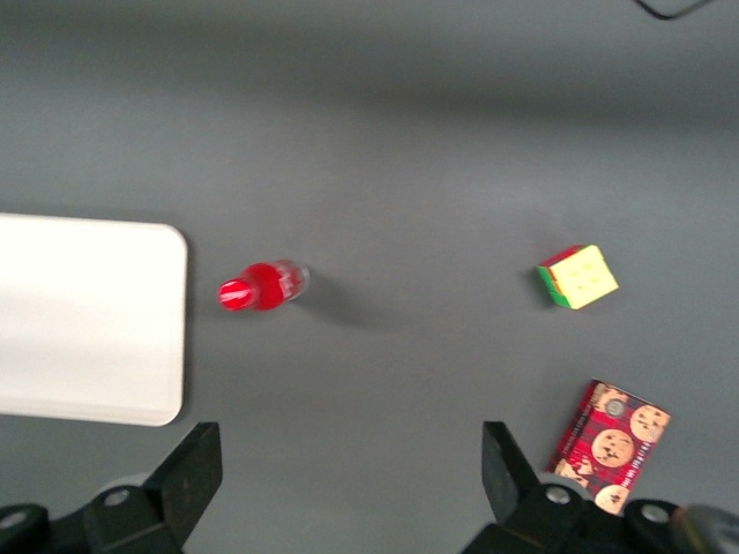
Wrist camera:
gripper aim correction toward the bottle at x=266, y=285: 100mm left, 8mm up
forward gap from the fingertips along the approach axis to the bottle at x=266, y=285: 290mm
